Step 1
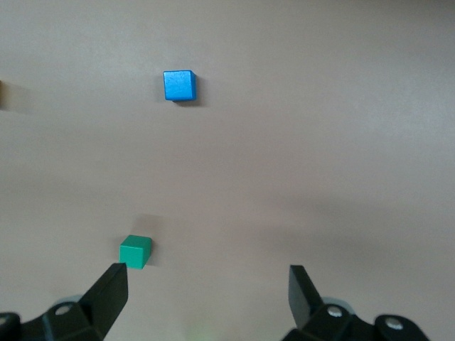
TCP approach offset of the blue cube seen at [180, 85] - 35 cm
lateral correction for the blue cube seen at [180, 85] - Left 7 cm
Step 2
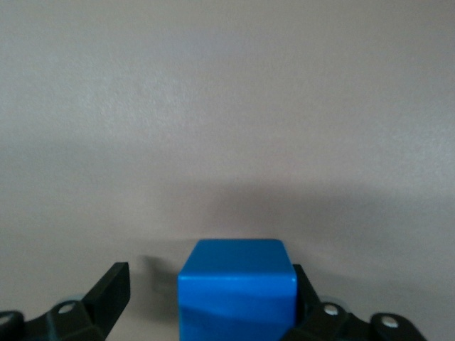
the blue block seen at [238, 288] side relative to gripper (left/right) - Right
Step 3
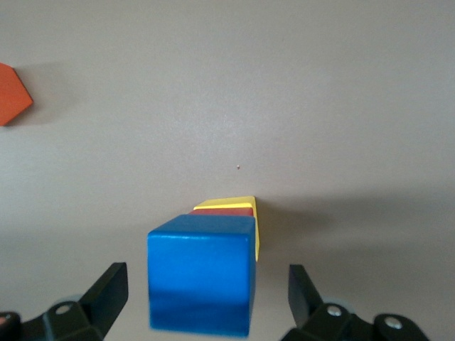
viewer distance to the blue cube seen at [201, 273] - 12 cm
